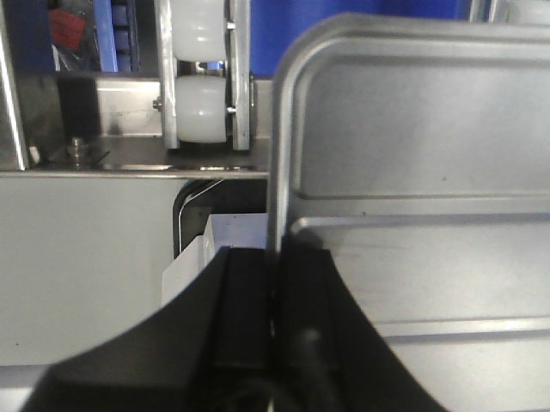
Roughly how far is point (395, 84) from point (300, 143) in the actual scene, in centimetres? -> 2.9 centimetres or so.
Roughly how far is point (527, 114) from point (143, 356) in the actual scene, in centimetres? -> 12.1 centimetres or so.
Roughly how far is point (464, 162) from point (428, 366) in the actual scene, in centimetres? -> 7.9 centimetres or so.
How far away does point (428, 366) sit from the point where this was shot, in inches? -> The depth is 6.3 inches.
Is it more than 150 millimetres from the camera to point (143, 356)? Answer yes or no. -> no
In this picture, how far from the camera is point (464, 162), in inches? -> It's roughly 5.4 inches from the lens.
